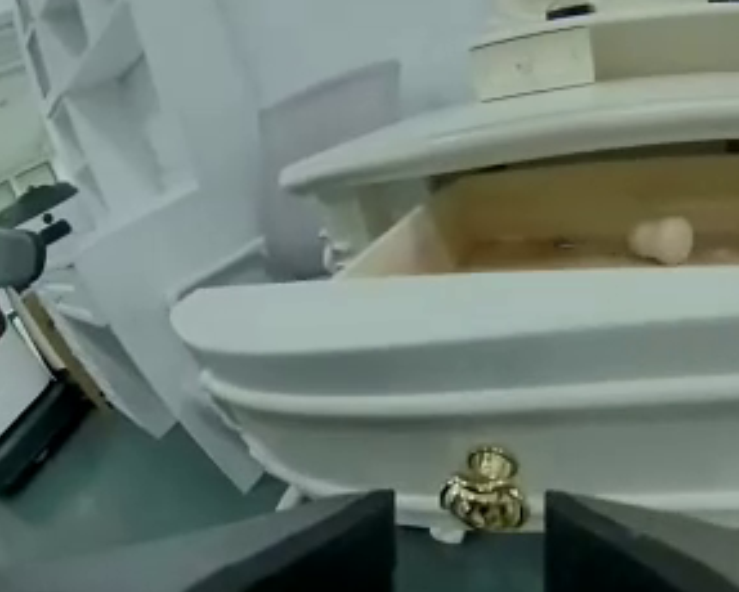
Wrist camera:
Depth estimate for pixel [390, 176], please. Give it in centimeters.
32.8 centimeters, roughly.
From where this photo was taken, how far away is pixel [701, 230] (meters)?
0.265 meters.
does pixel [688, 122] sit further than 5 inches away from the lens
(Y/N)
Y
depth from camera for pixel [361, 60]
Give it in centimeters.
That's 77.3 centimeters.
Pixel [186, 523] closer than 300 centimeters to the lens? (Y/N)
Y
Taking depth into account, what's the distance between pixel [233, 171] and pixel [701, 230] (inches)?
Looks like 39.9 inches.
